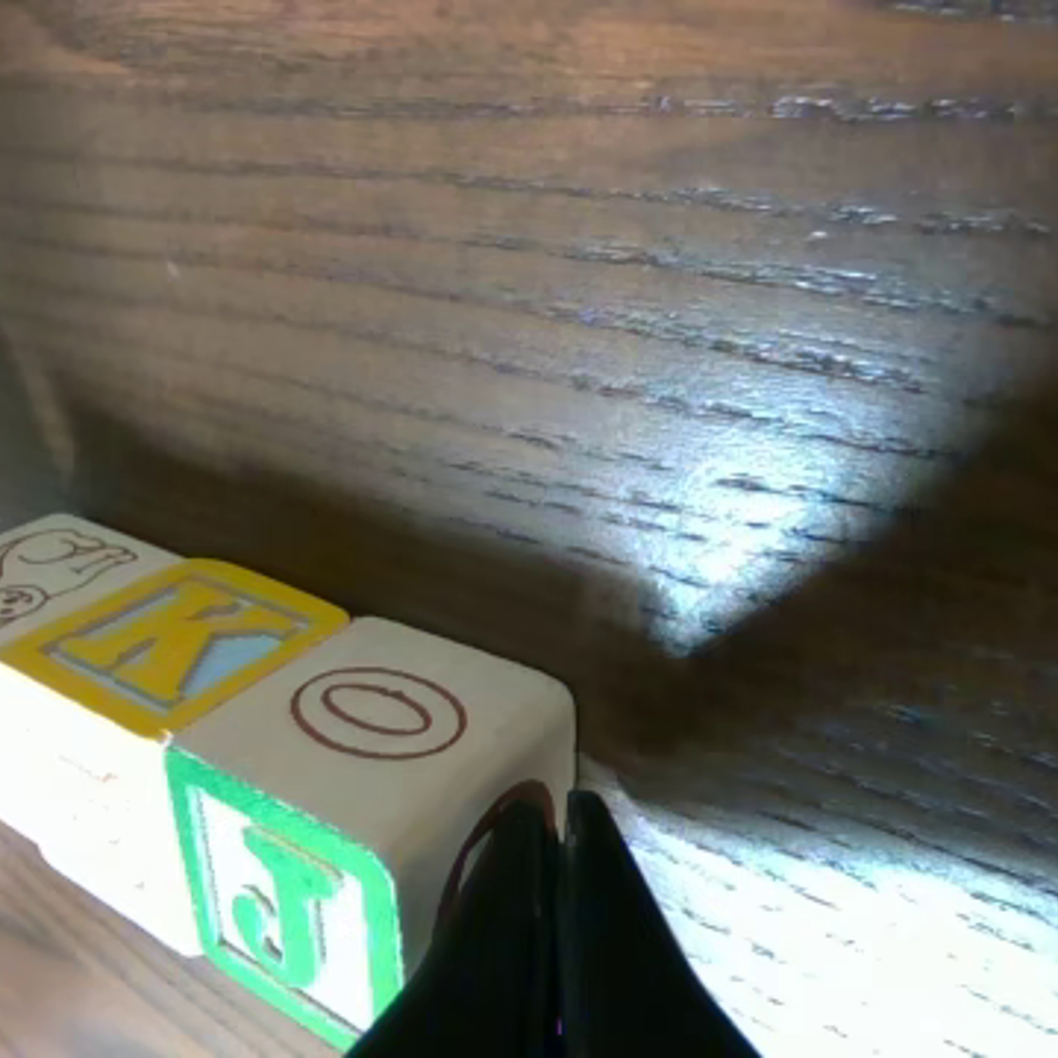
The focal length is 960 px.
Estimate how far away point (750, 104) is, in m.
0.070
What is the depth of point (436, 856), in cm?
8.5
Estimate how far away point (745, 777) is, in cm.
9.1
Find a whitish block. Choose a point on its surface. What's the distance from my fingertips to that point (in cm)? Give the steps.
Where the fingertips would meet: at (533, 875), depth ≈ 9.5 cm
Whitish block: at (345, 777), depth ≈ 8.9 cm
Forward = object depth − fingertip depth = 8.9 − 9.5 = -0.6 cm
Right of the fingertips ≈ -1.7 cm
Down from the fingertips ≈ -1.1 cm
Distance = √(forward² + right² + down²) = √((-0.6)² + (-1.7)² + (-1.1)²) = 2.1 cm
